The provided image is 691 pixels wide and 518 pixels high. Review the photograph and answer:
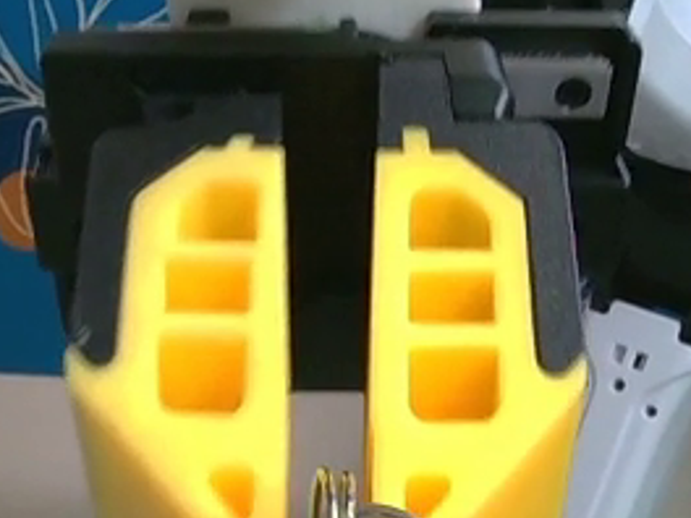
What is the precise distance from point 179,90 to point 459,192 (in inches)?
1.87

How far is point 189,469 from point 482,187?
5.5 centimetres

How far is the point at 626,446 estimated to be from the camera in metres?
0.466

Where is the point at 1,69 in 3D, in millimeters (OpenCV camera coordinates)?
(-235, -129, 691)

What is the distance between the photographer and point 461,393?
0.123 m

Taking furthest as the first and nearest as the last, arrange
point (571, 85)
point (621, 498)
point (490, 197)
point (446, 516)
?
point (621, 498) > point (571, 85) > point (490, 197) > point (446, 516)

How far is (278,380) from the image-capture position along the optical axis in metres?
0.119

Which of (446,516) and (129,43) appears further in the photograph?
(129,43)

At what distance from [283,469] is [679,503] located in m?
0.791

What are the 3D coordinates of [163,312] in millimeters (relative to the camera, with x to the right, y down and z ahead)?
(-22, 6, 125)

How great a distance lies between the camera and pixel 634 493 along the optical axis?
1.535 ft

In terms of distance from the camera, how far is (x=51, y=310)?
2.496 feet

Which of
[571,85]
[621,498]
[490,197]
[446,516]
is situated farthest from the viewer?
[621,498]

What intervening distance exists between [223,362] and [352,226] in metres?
0.051

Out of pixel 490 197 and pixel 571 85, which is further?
pixel 571 85

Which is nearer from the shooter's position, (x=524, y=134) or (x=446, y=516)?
(x=446, y=516)

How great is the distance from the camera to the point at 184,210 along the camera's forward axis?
0.135 m

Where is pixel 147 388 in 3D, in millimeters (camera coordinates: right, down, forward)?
(-23, 15, 118)

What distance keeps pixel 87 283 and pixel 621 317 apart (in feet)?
1.235

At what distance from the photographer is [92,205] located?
0.444ft

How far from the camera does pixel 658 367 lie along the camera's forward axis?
0.463 m

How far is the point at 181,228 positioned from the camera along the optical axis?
0.135 meters

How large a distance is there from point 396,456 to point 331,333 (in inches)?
2.64
